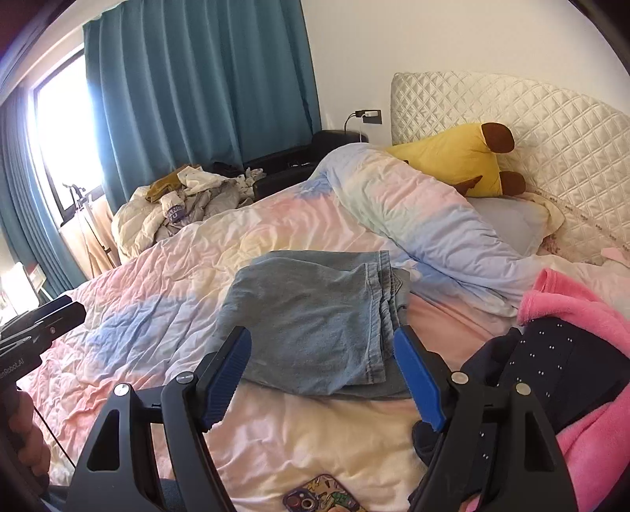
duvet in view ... true
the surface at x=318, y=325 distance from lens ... 13.9 inches
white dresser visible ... false
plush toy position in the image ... x=453, y=158
